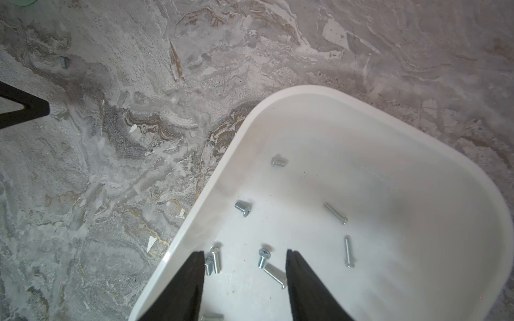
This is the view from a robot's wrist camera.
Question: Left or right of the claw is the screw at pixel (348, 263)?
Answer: right

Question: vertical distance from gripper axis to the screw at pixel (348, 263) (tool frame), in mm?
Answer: down: 67

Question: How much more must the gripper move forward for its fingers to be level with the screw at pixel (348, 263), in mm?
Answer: 46

